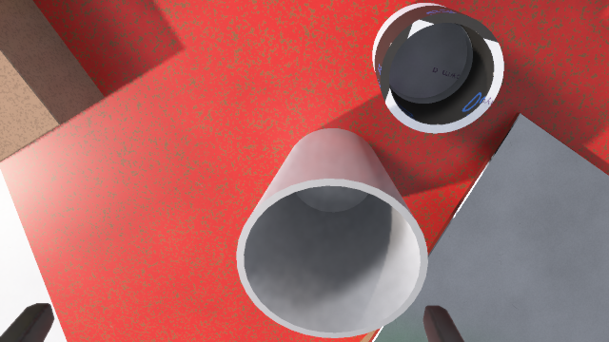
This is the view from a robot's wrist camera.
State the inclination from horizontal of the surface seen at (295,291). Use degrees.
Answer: 83
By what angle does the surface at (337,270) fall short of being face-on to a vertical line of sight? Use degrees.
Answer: 82
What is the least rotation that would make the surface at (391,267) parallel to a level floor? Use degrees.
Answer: 82
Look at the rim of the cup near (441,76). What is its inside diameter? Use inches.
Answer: 1.7
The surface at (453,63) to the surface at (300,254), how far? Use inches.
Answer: 4.8
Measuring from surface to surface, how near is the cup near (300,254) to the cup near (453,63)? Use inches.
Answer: 0.9
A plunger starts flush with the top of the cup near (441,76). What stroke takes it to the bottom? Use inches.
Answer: 1.7
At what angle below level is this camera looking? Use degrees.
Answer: 66
